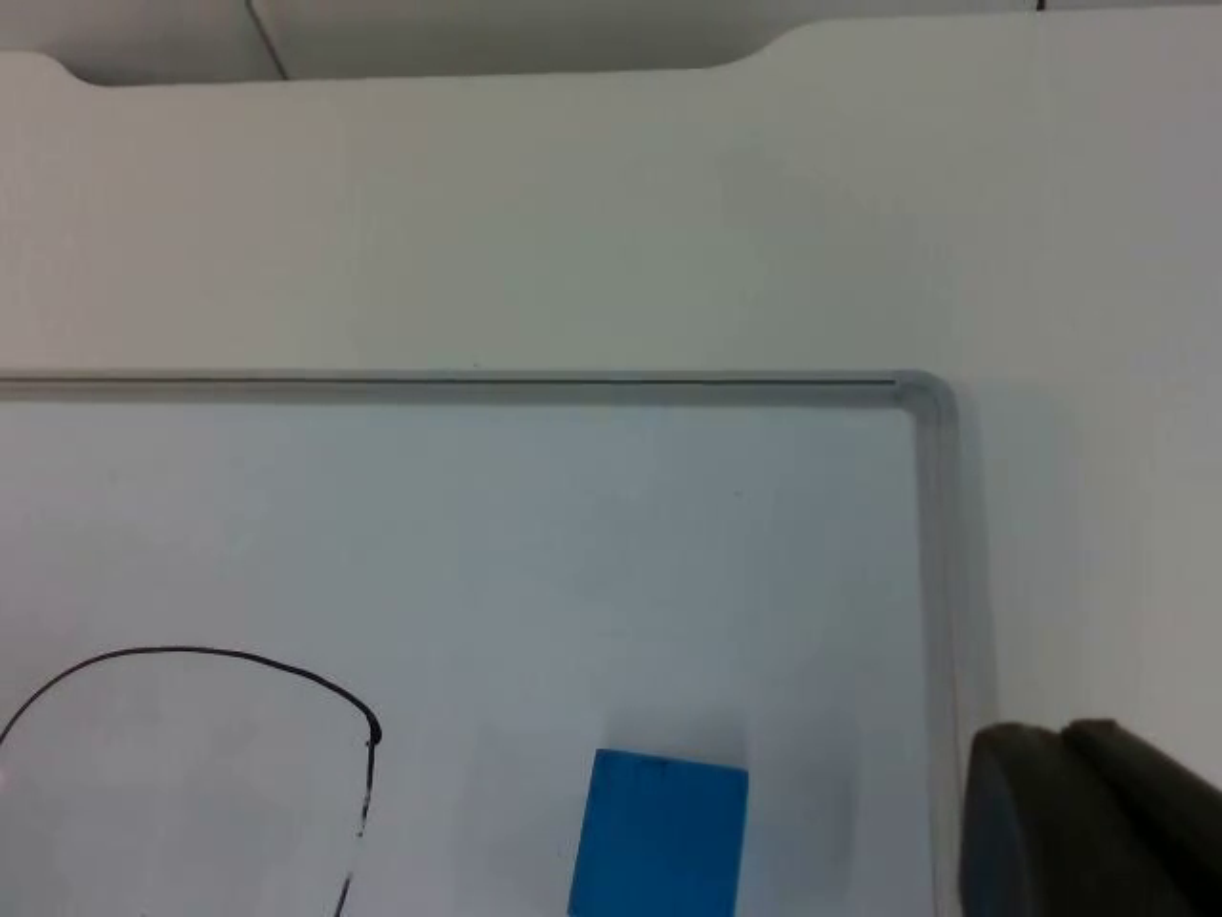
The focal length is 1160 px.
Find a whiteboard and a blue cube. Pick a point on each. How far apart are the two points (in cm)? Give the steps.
Whiteboard: pixel (548, 577), depth ≈ 45.8 cm
Blue cube: pixel (659, 851), depth ≈ 35.4 cm
Gap in the image plane ≈ 8.5 cm
Depth gap = 45.8 − 35.4 = 10.4 cm
Straight-line distance = √(gap in the image plane² + depth gap²) = √(8.5² + 10.4²) = 13.4 cm
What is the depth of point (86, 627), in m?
0.475
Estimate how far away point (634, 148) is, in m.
0.564
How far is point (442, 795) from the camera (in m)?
0.424
